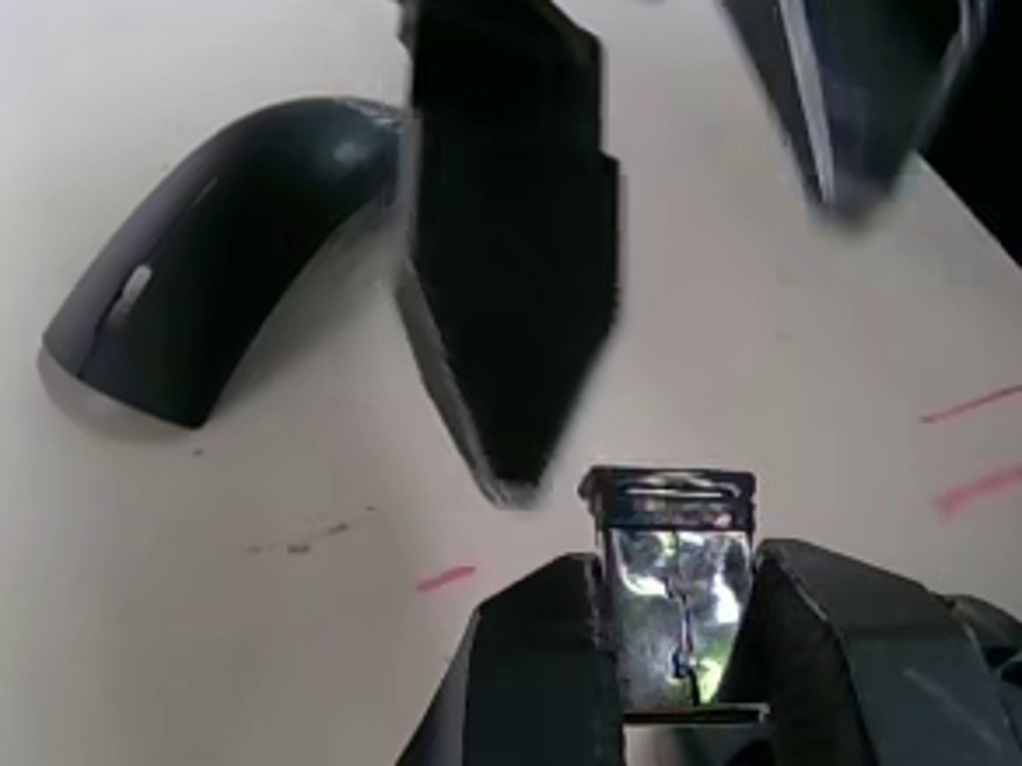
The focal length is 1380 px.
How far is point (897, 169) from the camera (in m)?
0.10
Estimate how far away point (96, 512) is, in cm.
29.4
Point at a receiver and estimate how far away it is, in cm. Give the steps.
Location: (666, 554)
Edge pixels: (668, 470), (668, 715)
Apparent size = 715 - 470 = 245 px
Physical size: about 1.9 cm
Depth = focal length * physical size / apparent size = 1380 * 1.9 / 245 = 10.7 cm
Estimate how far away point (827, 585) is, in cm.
8.7
